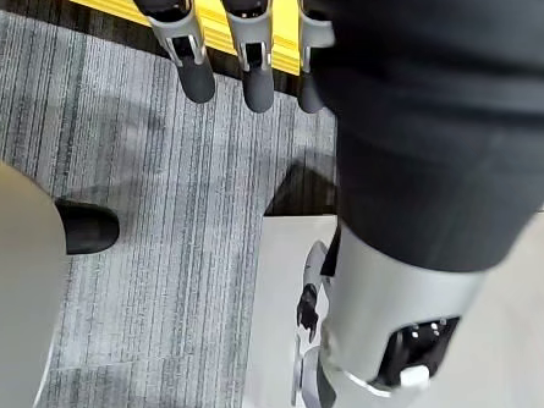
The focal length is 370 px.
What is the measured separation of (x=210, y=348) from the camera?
61.8 centimetres

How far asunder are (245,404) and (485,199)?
0.65 meters

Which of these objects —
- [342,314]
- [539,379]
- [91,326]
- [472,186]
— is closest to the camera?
[472,186]

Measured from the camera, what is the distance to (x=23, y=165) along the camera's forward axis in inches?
20.69

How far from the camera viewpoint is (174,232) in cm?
60.6

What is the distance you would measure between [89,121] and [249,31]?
50.1cm

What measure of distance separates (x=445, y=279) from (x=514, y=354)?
10.72 inches

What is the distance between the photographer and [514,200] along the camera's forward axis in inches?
2.84

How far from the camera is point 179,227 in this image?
609 mm

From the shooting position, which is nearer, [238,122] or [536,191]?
[536,191]

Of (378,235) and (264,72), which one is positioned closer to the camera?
(378,235)

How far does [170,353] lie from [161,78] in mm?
438

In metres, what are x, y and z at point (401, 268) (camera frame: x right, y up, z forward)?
(0.030, -0.015, 0.084)

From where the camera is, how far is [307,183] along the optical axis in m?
0.70

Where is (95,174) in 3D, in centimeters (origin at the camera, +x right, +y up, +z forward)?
(-25.5, 4.4, 56.2)

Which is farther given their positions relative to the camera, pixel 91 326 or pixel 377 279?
pixel 91 326

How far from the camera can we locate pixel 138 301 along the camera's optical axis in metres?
0.58

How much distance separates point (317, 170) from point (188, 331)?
36.2 centimetres

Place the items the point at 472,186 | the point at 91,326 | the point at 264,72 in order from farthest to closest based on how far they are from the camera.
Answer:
the point at 91,326 → the point at 264,72 → the point at 472,186

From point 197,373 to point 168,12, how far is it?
0.61m

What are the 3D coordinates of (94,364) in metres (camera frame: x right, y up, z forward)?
(-0.252, -0.230, 0.558)

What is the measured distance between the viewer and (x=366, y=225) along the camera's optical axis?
0.276 feet

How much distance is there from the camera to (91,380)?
1.826 feet
